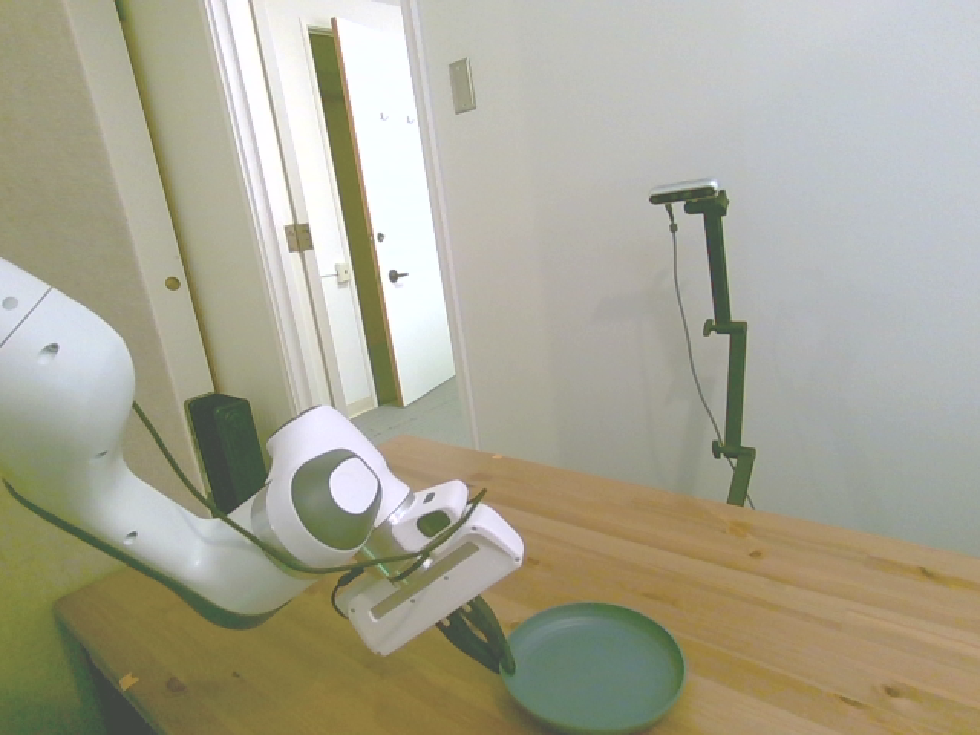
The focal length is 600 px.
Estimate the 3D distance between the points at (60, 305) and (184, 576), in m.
0.244
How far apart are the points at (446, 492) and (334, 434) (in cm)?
12.7
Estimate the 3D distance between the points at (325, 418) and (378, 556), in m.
0.143
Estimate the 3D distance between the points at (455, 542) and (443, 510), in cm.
4.3
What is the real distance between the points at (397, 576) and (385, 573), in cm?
2.0
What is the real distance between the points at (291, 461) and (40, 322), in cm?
21.8
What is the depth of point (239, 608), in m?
0.512
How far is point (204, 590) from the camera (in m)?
0.506
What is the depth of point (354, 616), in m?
0.629
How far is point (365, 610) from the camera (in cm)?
62.7
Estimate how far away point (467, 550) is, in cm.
60.4
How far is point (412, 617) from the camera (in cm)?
62.3
